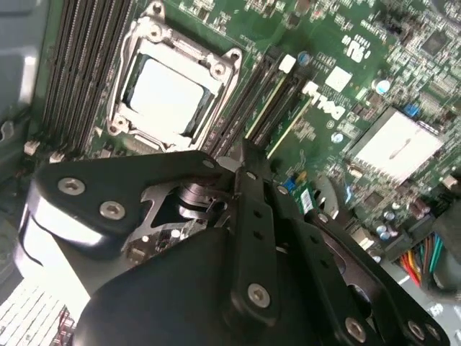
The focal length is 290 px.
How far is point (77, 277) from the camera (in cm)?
6.6
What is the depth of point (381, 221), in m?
0.241
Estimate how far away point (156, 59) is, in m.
0.188
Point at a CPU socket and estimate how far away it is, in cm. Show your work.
Pixel: (173, 88)
Edge pixels: (120, 59), (219, 114)
Size in the image = √((219 − 120)² + (114 − 59)²) = 113 px
Real size ≈ 7.6 cm
Distance from the camera = focal length × real size / size in the image = 290 × 7.6 / 113 = 19.5 cm
